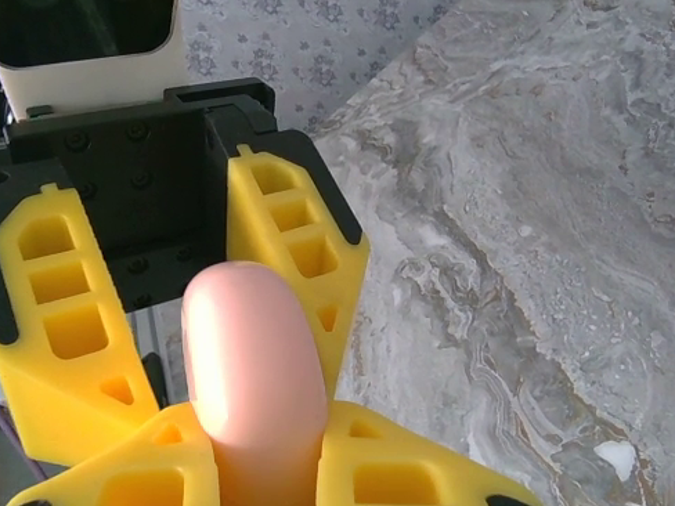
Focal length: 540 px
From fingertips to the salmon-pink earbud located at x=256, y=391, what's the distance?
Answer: It measures 0.8 in.
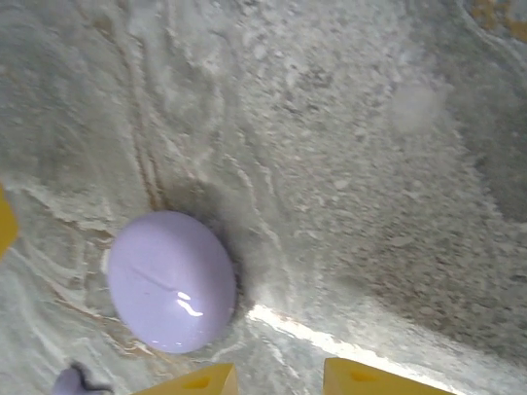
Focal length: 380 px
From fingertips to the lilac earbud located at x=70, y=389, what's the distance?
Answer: It measures 5.5 in.
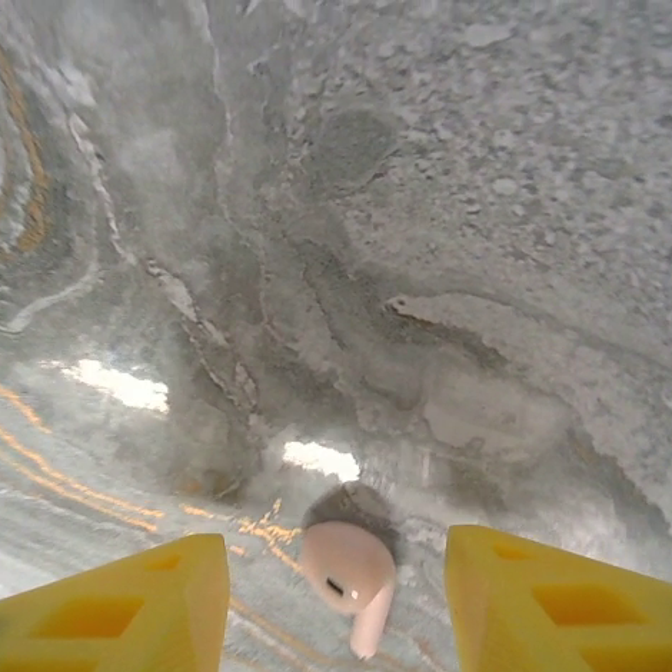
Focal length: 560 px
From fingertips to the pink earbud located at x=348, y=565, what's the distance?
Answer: It measures 0.4 in.
